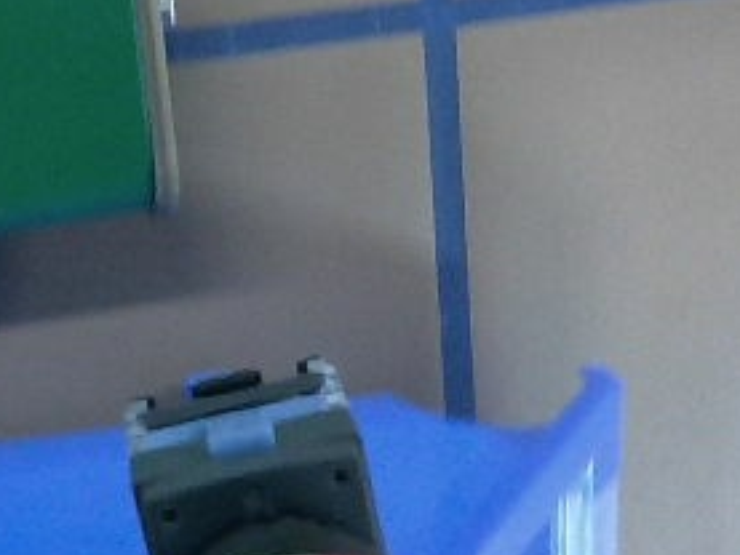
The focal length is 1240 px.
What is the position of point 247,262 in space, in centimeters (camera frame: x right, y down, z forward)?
(-3.5, -0.4, 35.7)

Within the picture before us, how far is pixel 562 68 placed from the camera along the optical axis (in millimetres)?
375

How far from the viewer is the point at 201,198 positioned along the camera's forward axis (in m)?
0.348

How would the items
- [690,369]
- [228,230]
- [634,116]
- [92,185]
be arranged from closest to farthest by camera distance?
[92,185], [228,230], [634,116], [690,369]

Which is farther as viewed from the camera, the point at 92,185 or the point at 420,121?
the point at 420,121

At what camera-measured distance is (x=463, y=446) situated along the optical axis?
0.332 m

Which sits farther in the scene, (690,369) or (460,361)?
(690,369)

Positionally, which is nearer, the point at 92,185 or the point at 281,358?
the point at 92,185

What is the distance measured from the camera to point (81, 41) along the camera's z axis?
25.5 centimetres

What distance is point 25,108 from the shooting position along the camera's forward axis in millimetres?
255

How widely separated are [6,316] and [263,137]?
88mm

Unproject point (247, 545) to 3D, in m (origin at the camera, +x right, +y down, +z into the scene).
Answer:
(-0.015, 0.034, 0.157)

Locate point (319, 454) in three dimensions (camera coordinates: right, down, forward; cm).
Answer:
(-0.7, 2.3, 16.6)

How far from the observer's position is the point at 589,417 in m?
0.334

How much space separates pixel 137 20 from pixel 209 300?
11.6cm

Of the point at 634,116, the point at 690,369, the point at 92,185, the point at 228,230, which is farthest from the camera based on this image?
the point at 690,369

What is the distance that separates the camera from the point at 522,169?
379mm

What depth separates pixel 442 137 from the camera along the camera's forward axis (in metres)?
0.368

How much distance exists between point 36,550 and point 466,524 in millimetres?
96

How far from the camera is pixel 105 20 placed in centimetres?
25.5

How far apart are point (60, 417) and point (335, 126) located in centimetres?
11.5

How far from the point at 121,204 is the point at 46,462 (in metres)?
0.097

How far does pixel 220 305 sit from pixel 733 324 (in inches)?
6.63
